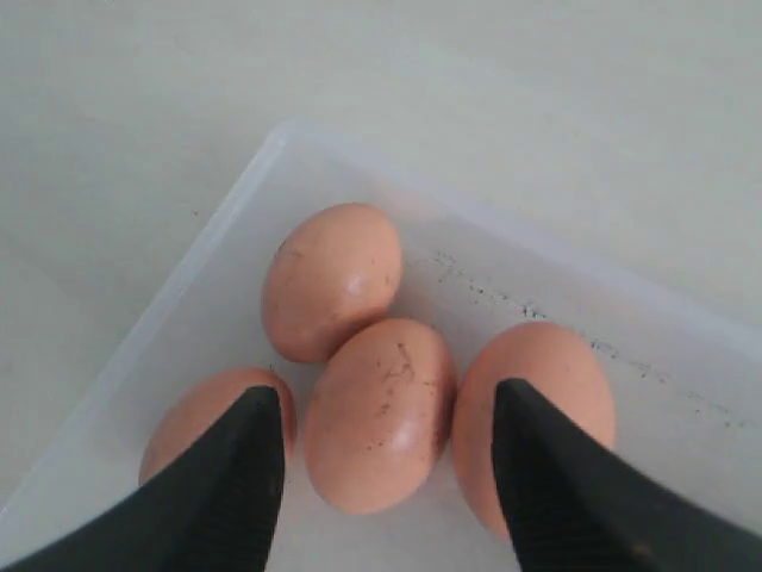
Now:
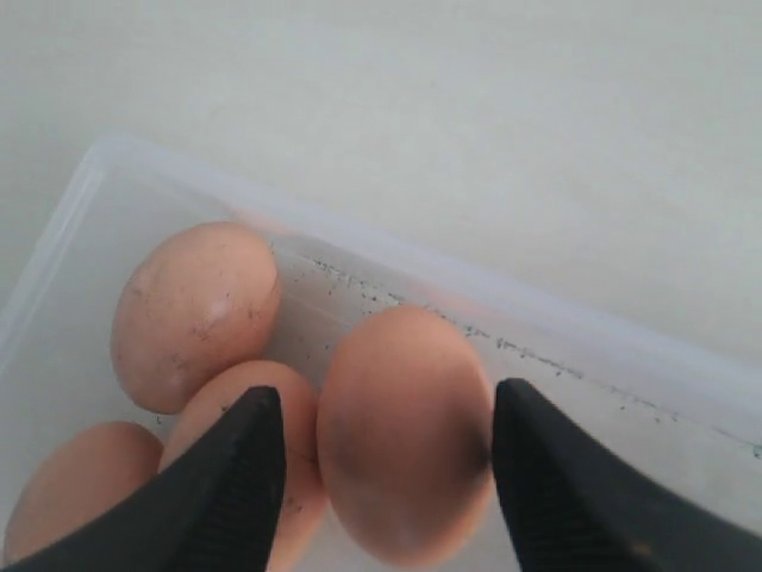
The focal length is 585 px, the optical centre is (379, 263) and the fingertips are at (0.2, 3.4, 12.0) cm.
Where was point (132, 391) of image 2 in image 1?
[278, 340]
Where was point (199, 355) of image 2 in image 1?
[340, 315]
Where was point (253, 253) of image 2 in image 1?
[391, 234]
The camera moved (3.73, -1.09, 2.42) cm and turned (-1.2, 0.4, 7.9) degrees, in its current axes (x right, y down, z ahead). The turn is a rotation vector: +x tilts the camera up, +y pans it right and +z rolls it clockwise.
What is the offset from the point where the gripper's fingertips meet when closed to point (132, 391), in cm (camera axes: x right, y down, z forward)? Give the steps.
In image 1: (278, 340)
Lens distortion: small
With the camera's turn undone = (278, 340) rotated by (1.2, -0.4, -7.9) degrees = (285, 341)
Parallax in x = 285 − 132 = 153 px
Pixels from centre = 285 − 379 = -94 px
Depth = (focal length × move right − pixels from centre × move ahead) ÷ parallax = (585 × 3.73 − (-94) × 2.42) ÷ 153 = (2182.05 − (-227.48)) ÷ 153 = 2409.53 ÷ 153 = 15.7 cm
Right of the camera = (x − centre x) × depth ÷ focal length = (132 − 379) × 15.7 ÷ 585 = -6.6 cm
Down from the camera = (y − centre y) × depth ÷ focal length = (391 − 263) × 15.7 ÷ 585 = 3.4 cm
Offset = (right, down, depth) − fingertips = (-6.6, 3.4, 15.7) − (0.2, 3.4, 12.0) = (-6.8, 0.0, 3.7) cm
Between the fingers? no
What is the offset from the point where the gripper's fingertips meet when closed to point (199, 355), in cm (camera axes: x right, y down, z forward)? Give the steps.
In image 1: (340, 315)
Lens distortion: small
With the camera's turn undone = (340, 315) rotated by (1.2, -0.4, -7.9) degrees = (343, 308)
Parallax in x = 343 − 199 = 144 px
Pixels from centre = 343 − 379 = -36 px
Depth = (focal length × move right − pixels from centre × move ahead) ÷ parallax = (585 × 3.73 − (-36) × 2.42) ÷ 144 = (2182.05 − (-87.12)) ÷ 144 = 2269.17 ÷ 144 = 15.8 cm
Right of the camera = (x − centre x) × depth ÷ focal length = (199 − 379) × 15.8 ÷ 585 = -4.9 cm
Down from the camera = (y − centre y) × depth ÷ focal length = (355 − 263) × 15.8 ÷ 585 = 2.5 cm
Offset = (right, down, depth) − fingertips = (-4.9, 2.5, 15.8) − (0.2, 3.4, 12.0) = (-5.1, -0.9, 3.8) cm
Between the fingers? no
